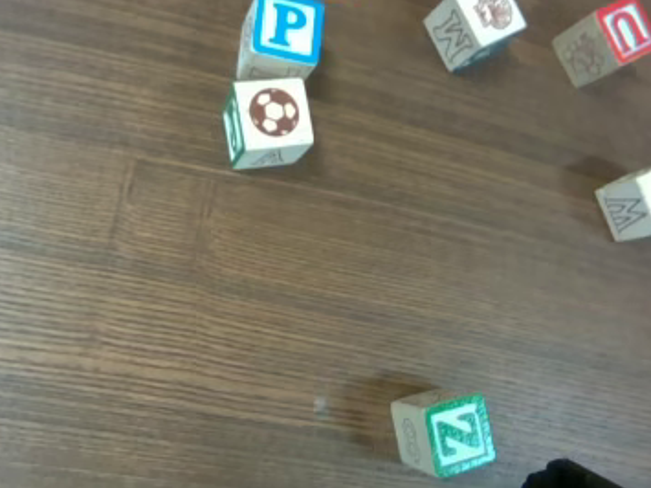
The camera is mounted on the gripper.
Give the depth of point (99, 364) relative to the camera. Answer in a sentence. The distance between the lens and point (99, 364) is 0.237 m.
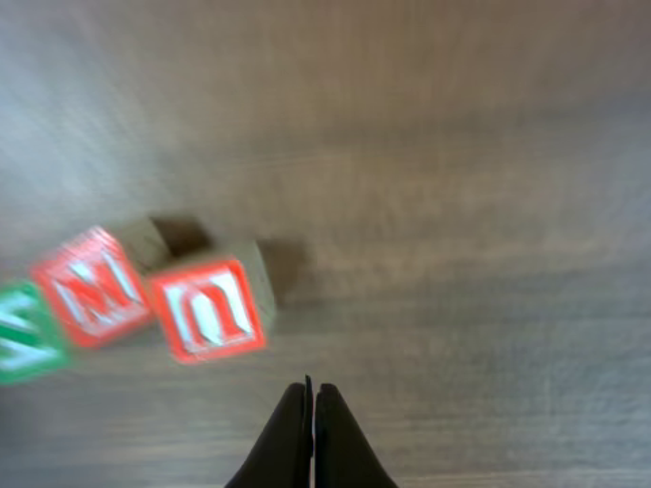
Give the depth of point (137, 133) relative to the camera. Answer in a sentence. The distance between the lens and point (137, 133) is 0.154 m.
